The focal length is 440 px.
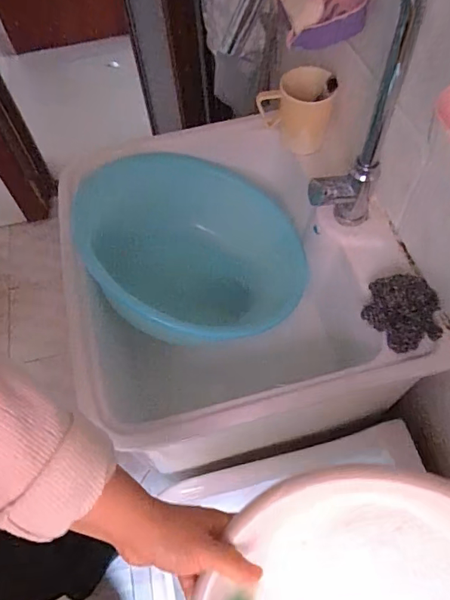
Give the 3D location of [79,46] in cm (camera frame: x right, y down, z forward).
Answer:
(-70.3, -122.5, 210.8)

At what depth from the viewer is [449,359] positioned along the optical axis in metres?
0.543

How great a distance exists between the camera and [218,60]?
0.964 m

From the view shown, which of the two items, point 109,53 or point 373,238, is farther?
point 109,53

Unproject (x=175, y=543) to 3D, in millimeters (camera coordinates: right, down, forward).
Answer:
(-40, 197, 353)

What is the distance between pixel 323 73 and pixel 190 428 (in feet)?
1.718

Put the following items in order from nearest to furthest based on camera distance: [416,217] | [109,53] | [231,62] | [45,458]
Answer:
[45,458]
[416,217]
[231,62]
[109,53]

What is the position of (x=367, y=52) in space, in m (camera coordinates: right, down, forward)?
(0.194, -0.338, 0.594)

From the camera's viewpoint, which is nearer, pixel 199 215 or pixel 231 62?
pixel 199 215

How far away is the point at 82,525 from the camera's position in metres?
0.338

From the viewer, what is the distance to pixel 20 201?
5.485 ft

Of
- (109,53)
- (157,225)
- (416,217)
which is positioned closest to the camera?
(416,217)

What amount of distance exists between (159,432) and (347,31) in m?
0.561

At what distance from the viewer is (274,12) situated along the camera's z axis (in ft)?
2.709

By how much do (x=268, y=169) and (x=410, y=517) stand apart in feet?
1.925

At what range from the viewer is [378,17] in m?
0.549

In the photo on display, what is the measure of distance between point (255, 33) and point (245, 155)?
0.301 metres

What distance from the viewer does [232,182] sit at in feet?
2.491

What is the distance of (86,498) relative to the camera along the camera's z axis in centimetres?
32.2

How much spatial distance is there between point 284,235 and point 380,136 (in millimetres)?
288

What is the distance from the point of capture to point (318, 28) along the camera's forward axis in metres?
0.556

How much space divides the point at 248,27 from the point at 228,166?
30.2cm
